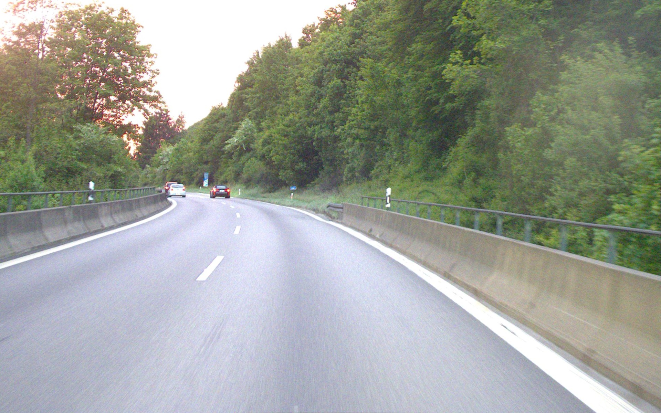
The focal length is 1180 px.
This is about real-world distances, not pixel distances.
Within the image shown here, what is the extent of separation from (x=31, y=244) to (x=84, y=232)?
245 inches

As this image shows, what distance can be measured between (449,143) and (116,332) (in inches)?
2283

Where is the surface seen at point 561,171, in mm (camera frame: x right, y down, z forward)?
(8945, -1171, 45188)

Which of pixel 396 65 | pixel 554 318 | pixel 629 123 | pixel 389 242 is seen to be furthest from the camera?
pixel 396 65

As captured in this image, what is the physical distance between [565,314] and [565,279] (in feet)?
1.66

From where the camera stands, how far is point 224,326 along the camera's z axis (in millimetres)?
12728

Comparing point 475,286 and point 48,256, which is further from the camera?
point 48,256

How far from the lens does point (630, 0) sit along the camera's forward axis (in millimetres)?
44549

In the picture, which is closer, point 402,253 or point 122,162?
point 402,253

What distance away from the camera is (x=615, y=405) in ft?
27.5

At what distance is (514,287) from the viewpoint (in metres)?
14.9

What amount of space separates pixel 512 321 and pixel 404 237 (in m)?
16.0

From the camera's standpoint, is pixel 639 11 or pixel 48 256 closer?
pixel 48 256

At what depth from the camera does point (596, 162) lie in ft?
122

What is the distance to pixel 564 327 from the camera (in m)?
11.7

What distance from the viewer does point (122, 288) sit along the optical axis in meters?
16.9

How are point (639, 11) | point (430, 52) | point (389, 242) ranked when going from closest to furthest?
point (389, 242), point (639, 11), point (430, 52)

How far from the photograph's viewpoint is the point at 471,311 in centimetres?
1426

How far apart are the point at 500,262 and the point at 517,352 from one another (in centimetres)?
581

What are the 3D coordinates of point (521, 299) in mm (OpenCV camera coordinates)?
(2329, 1162, 14206)

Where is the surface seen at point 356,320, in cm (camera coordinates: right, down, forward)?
(32, 132, 1330)

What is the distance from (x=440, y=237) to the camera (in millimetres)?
23562

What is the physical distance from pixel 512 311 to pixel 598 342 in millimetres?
3975
